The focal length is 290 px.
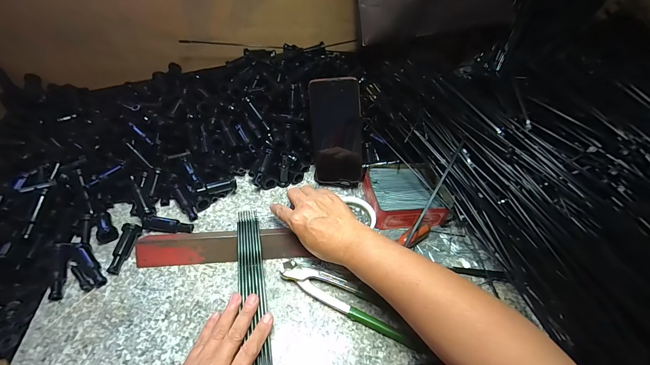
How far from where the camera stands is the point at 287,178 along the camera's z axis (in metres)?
0.502

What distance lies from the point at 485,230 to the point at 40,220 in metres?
0.618

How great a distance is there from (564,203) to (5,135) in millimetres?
942

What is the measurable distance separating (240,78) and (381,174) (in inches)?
13.79

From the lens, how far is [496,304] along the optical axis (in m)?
0.257

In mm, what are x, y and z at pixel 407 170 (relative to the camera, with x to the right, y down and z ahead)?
(143, -21, 500)

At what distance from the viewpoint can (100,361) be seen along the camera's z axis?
0.314m

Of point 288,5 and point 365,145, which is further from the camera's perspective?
point 288,5

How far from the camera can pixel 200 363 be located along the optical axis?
0.958 ft

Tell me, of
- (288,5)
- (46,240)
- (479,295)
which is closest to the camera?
(479,295)

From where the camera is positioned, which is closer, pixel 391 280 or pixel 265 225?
pixel 391 280

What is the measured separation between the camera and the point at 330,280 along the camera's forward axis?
1.248ft

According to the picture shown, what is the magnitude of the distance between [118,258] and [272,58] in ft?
1.490

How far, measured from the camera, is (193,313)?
35.4cm

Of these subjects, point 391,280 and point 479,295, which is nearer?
point 479,295

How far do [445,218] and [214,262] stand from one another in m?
0.359

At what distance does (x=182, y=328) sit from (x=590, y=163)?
57.2 centimetres

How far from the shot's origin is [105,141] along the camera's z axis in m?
0.477

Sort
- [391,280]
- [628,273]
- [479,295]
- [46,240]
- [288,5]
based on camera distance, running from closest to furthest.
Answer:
[479,295]
[391,280]
[628,273]
[46,240]
[288,5]

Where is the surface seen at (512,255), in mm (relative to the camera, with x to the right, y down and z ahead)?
(258, 100, 396)

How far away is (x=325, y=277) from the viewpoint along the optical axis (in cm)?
38.3

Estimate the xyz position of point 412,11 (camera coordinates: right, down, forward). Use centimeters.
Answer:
(15.7, -30.8, 52.0)

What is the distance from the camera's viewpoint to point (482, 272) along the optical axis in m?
0.417
